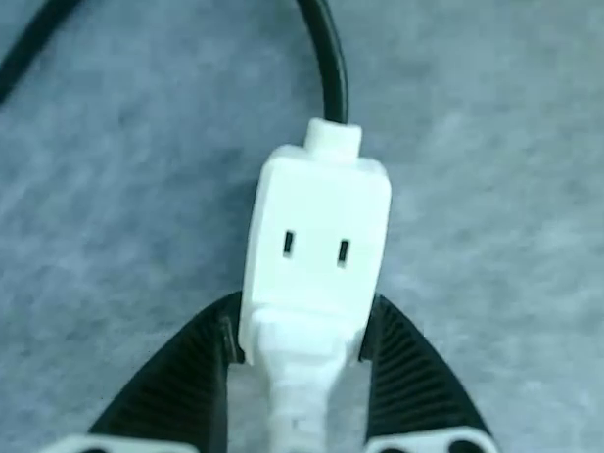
the grey carpet @ (x=502, y=188) z distance from camera: 11.2 cm
more distant of pixel (x=224, y=224) / the white socket block @ (x=316, y=217): pixel (x=224, y=224)
depth of pixel (x=50, y=224): 11.7 cm
camera range to pixel (x=532, y=101): 10.5 cm
distance from camera to pixel (x=361, y=253): 9.7 cm
the white socket block @ (x=316, y=217) → pixel (x=398, y=154) length: 3.0 cm
depth at pixel (x=265, y=22): 10.0 cm
camera-to-pixel (x=39, y=95) distance: 10.7 cm
